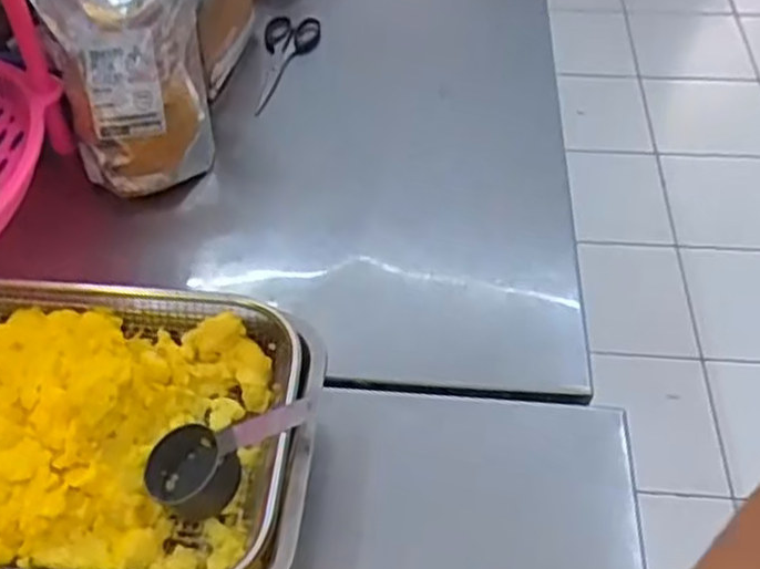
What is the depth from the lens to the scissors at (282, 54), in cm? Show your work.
Edge pixels: (269, 20), (259, 116)
Physical span across the line of sight: about 10.1 cm
Span in the image = sqrt((269 - 259)^2 + (116 - 20)^2) = 97 px
Focal length: about 840 px
Depth = focal length * physical span / span in the image = 840 * 10.1 / 97 = 87.5 cm
